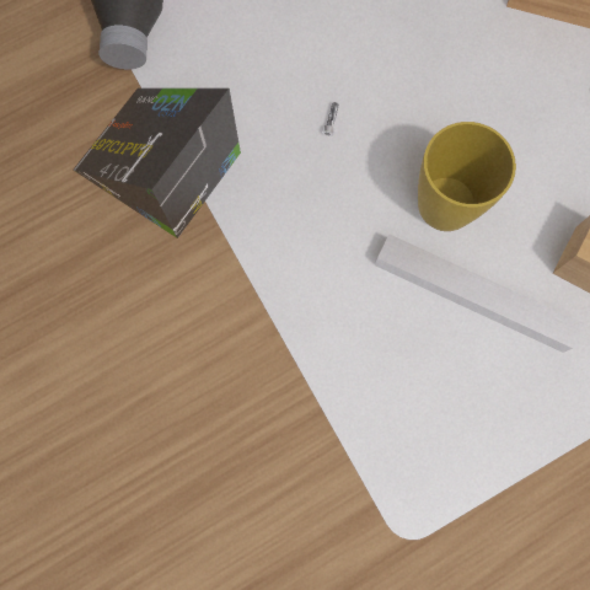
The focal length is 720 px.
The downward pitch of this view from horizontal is 77 degrees.
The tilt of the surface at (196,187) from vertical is 0 degrees.
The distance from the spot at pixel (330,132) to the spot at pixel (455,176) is 86 mm.
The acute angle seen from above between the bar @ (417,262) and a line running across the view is 26 degrees.
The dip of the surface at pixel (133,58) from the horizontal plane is 90 degrees.
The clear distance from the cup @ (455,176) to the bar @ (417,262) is 19 mm.
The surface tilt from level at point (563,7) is 90 degrees.
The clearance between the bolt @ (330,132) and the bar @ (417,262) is 80 mm.
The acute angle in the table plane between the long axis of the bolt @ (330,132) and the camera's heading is 15 degrees.
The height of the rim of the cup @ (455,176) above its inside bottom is 62 mm.
